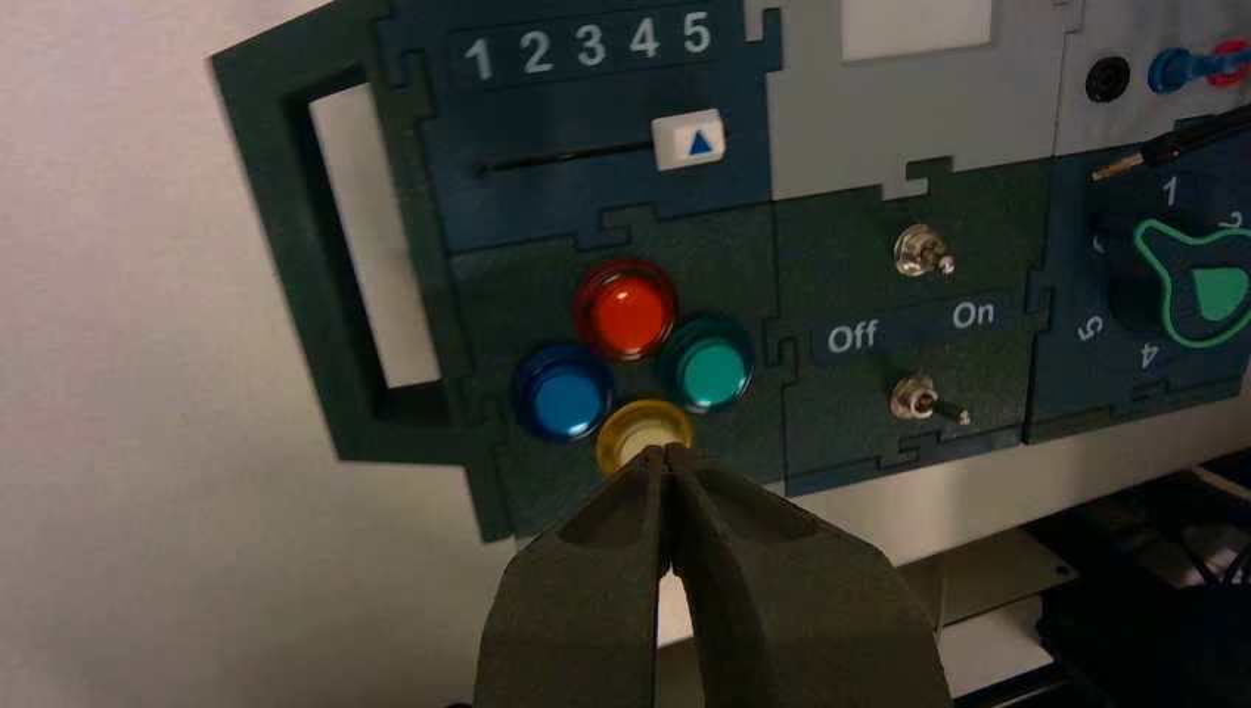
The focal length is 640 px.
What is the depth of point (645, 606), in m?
0.073
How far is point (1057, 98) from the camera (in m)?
0.203
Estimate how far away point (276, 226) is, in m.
0.173
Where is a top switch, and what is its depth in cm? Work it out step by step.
Pixel: (688, 136)
Endpoints: (654, 145), (723, 134)
Apparent size = sqrt((723 - 654)^2 + (145 - 134)^2) = 70 px
Real size: about 1.9 cm
Depth = focal length * real size / apparent size = 640 * 1.9 / 70 = 17.4 cm
